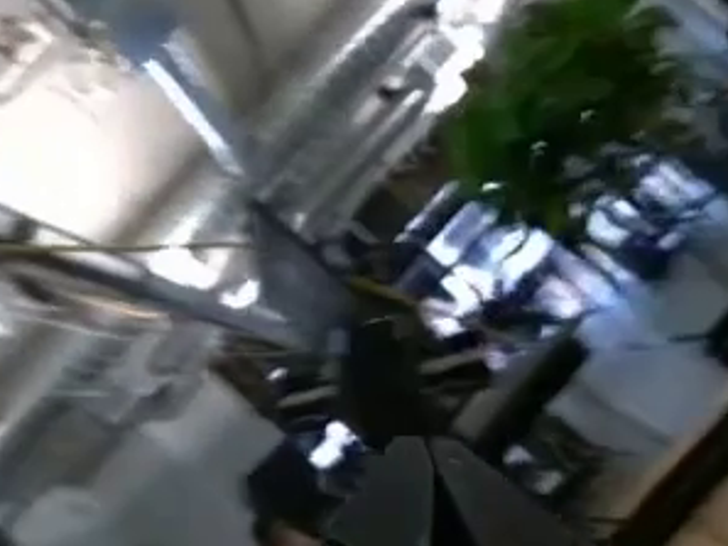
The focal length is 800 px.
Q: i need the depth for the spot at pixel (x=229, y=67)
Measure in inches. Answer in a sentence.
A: From the lens, the spot at pixel (x=229, y=67) is about 156.1 inches away.
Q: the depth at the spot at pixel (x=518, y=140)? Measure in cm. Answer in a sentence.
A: The spot at pixel (x=518, y=140) has a depth from the camera of 64.0 centimetres.
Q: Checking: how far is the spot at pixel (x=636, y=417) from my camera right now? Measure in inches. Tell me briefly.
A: The spot at pixel (x=636, y=417) sits 145.2 inches from the camera.
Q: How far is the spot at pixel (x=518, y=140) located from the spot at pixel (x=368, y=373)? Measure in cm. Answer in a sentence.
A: The spot at pixel (x=368, y=373) lies at a distance from the spot at pixel (x=518, y=140) of about 21.9 centimetres.
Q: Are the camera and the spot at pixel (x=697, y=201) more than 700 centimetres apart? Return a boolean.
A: false
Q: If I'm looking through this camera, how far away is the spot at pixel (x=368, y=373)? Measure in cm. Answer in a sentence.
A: Seen from the camera, the spot at pixel (x=368, y=373) lies at a depth of 61.0 centimetres.
